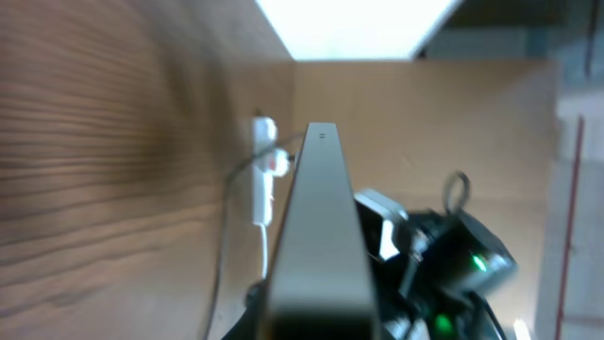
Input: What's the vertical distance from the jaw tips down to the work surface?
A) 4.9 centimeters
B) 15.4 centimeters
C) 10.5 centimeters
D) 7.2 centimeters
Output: B
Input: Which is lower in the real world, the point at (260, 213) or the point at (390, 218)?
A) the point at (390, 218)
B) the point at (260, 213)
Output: B
